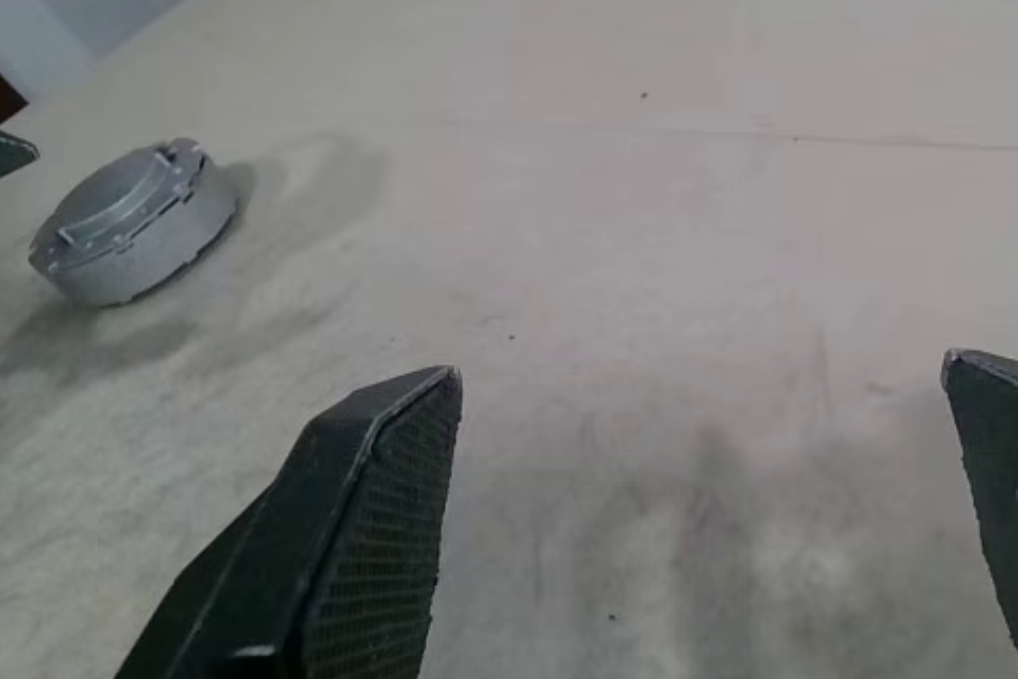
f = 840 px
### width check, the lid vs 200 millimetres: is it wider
no

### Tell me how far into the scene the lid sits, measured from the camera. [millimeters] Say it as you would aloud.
three hundred twenty-four millimetres

